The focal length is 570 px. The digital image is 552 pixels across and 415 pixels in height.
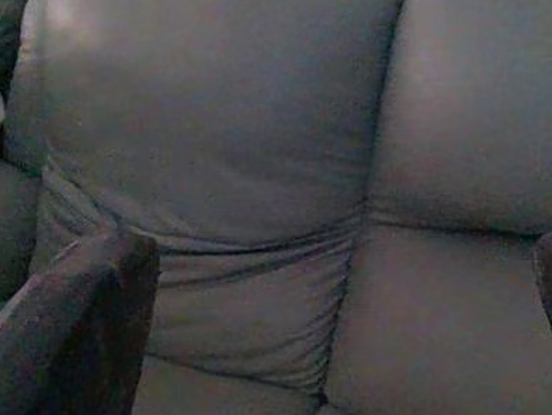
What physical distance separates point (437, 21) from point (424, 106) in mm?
92

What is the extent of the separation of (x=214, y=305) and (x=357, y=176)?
24.6 centimetres

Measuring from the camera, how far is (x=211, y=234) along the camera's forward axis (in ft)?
2.387

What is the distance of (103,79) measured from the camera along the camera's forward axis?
74.9cm

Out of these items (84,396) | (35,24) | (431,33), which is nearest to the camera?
(84,396)

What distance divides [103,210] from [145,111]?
153 mm

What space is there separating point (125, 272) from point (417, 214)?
2.017ft

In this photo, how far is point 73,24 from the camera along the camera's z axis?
778mm

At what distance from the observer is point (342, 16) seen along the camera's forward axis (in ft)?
2.136

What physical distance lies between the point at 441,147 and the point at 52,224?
55.8 centimetres

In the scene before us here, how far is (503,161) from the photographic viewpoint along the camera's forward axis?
0.580m

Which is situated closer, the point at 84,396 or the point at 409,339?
the point at 84,396

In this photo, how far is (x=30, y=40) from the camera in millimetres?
952

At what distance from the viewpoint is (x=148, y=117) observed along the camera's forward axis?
72.3 centimetres

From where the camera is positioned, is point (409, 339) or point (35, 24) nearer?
point (409, 339)

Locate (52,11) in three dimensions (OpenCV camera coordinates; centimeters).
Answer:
(-30.9, -27.1, 80.6)

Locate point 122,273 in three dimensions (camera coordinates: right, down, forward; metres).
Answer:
(-0.021, 0.009, 0.079)

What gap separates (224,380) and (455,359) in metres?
0.292

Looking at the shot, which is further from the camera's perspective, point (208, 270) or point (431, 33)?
point (208, 270)

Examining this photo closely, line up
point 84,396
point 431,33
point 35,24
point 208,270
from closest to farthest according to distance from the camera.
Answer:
point 84,396
point 431,33
point 208,270
point 35,24

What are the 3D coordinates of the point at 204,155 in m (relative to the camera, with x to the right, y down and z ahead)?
(-0.087, -0.064, 0.704)

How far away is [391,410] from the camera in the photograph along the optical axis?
0.655m

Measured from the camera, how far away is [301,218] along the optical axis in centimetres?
70.8
